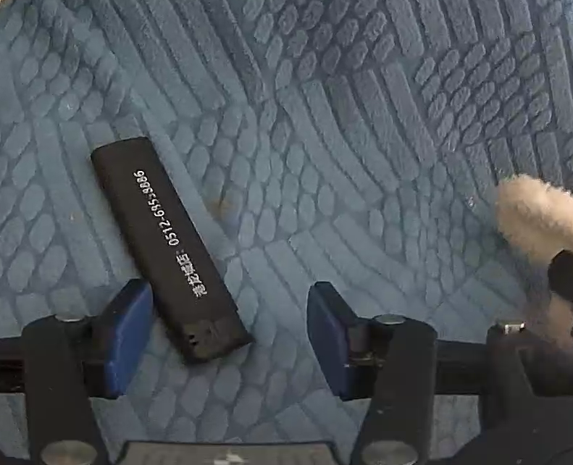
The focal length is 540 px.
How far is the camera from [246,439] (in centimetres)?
17.0

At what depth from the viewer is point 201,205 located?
0.200 metres

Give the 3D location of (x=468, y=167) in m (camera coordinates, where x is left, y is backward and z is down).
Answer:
(-0.092, -0.263, -0.031)

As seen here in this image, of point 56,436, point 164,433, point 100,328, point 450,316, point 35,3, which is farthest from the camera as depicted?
point 450,316

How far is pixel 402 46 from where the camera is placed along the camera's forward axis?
0.217 m

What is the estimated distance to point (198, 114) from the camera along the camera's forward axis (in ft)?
0.706

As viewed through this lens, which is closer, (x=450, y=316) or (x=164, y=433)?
(x=164, y=433)

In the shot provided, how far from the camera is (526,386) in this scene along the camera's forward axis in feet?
0.260

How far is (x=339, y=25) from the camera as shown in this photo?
215 millimetres

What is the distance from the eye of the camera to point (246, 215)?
0.206m

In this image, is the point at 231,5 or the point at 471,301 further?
the point at 471,301

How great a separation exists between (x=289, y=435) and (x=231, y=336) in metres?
0.040

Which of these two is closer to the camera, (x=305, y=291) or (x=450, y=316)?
(x=305, y=291)

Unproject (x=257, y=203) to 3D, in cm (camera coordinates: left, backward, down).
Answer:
(1.1, -21.0, -1.1)

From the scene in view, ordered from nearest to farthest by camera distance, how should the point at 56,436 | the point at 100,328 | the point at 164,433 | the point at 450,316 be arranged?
the point at 56,436 → the point at 100,328 → the point at 164,433 → the point at 450,316

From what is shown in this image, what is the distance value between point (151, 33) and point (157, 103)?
0.032 metres

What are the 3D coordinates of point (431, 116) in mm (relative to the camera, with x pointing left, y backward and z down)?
(-69, -246, -53)

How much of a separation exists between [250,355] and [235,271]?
0.031 m

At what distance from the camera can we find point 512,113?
0.240 metres

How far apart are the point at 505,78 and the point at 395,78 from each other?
0.052m

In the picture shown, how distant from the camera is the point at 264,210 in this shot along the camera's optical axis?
210mm

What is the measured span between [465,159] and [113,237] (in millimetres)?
174

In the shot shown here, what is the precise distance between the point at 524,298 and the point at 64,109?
226 mm
